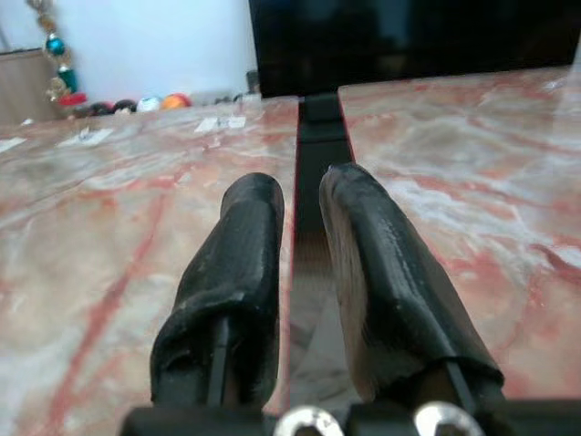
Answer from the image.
Roughly how far is point [424, 405] from point [360, 178] in the actual scene (inches)? A rough figure will do. Leave out the unit.
2

How far does point [424, 405] lie from the point of view of this shot (inches)? A rough figure will do. Leave out the unit.
3

Check whether the distance from the camera to point [551, 372] exceeds 10 inches.
No

Measured from the camera, is point [266, 150] farther than point [122, 370]?
Yes

Point [360, 178] is it farther from camera than point [53, 164]?
No

Say whether point [79, 256] is located less than 27 inches from the camera that shot this.
Yes

